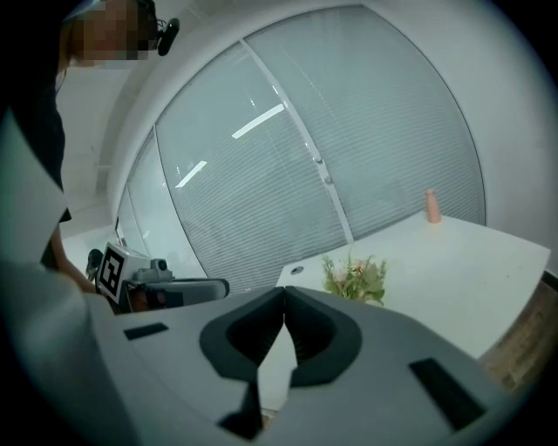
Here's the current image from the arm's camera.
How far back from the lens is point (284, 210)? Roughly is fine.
28 in
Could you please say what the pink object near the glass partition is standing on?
The white table
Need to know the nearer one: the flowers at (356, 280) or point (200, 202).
the flowers at (356, 280)
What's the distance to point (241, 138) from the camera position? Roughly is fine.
27 in
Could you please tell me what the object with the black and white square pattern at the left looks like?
It is a device with a black and white square marker on it, held near a person's hand.
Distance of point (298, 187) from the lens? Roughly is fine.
26 in
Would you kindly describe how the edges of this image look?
The corners are dark and the view is curved, as with a wide fisheye lens.
